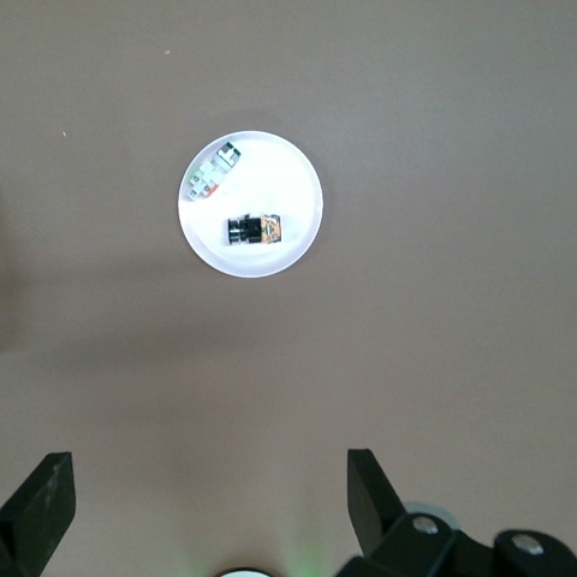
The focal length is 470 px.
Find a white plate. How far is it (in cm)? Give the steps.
Pixel: (274, 179)
Edges: (250, 131), (250, 277)
Apparent span = 277 − 131 = 146 px
Physical span ≈ 18.4 cm
Distance from the camera = focal length × physical span ÷ apparent span = 470 × 18.4 ÷ 146 = 59.2 cm
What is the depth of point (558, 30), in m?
0.556
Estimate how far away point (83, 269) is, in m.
0.636
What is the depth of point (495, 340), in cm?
63.7
